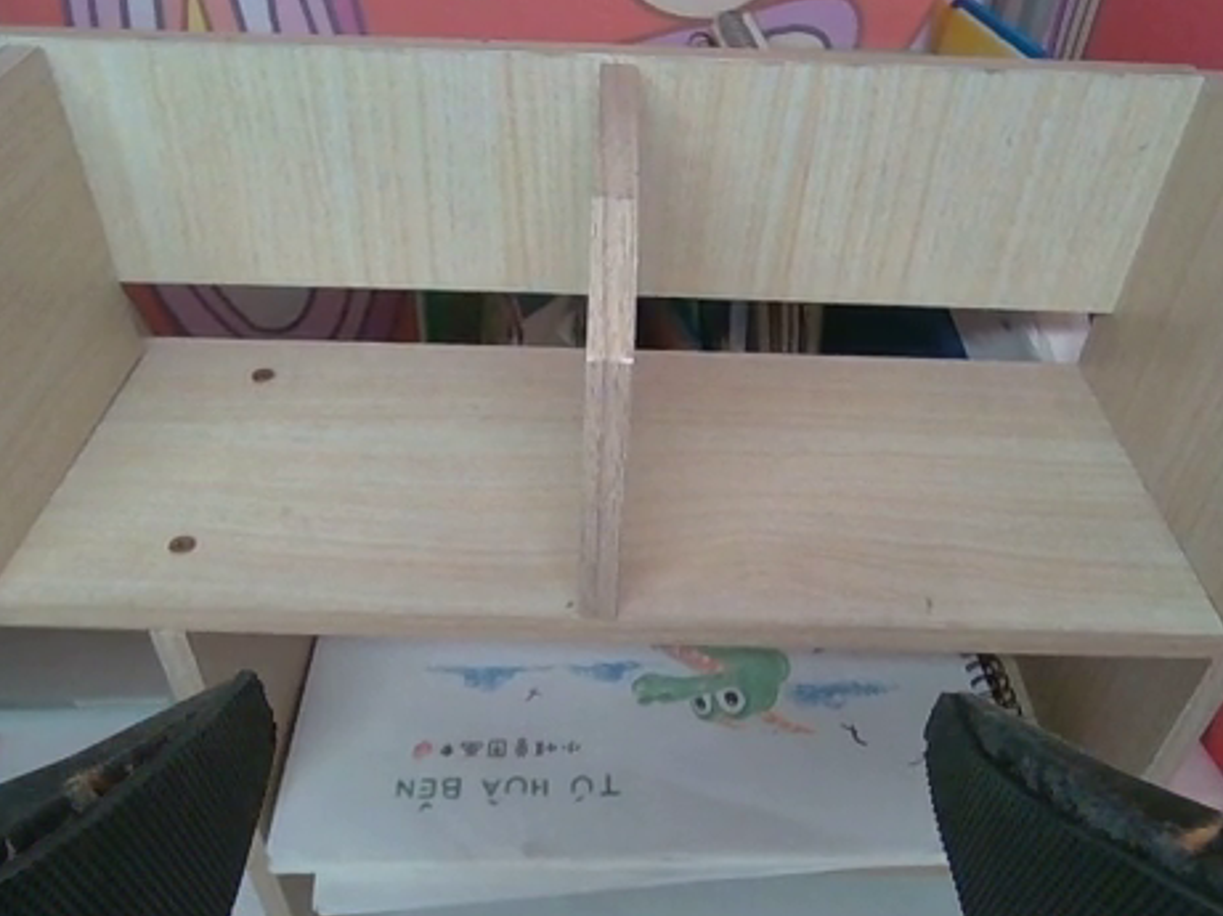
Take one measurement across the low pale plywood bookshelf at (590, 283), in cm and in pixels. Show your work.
Actual span: about 18.2 cm
Endpoints: (568, 638), (605, 53)
Span in the image = sqrt((605 - 568)^2 + (638 - 53)^2) = 586 px
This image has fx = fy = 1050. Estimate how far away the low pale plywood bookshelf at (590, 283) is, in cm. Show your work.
Depth = focal length * actual span / span in the image = 1050 * 18.2 / 586 = 32.6 cm
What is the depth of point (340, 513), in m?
0.338
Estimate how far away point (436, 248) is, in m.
0.371
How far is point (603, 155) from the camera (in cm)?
27.4
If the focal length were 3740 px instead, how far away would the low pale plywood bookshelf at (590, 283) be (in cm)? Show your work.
Depth = focal length * actual span / span in the image = 3740 * 18.2 / 586 = 116.2 cm
